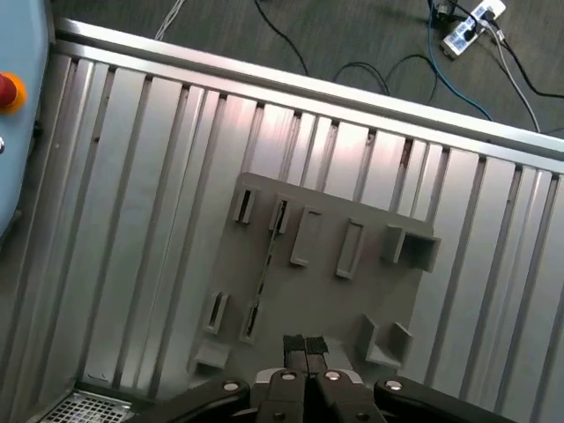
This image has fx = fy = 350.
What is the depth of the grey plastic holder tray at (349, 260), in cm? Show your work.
Actual size ≈ 19.7 cm
Edge pixels: (213, 275), (406, 329)
Apparent size = √((406 − 213)² + (329 − 275)²) = 200 px
Depth = focal length × actual size / apparent size = 350 × 19.7 / 200 = 34.5 cm
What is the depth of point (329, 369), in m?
0.12
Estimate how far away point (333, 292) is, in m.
0.35
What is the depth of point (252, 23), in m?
1.19
